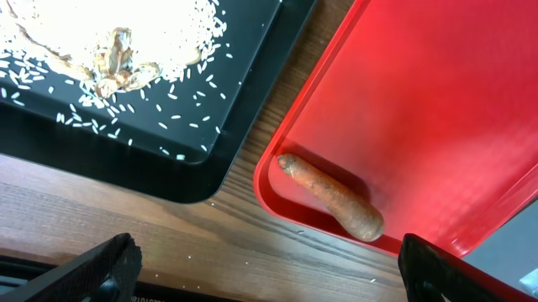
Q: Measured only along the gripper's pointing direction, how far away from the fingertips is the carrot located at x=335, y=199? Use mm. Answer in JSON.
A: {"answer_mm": 123}
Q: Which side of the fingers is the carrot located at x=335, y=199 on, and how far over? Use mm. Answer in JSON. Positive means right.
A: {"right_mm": 58}
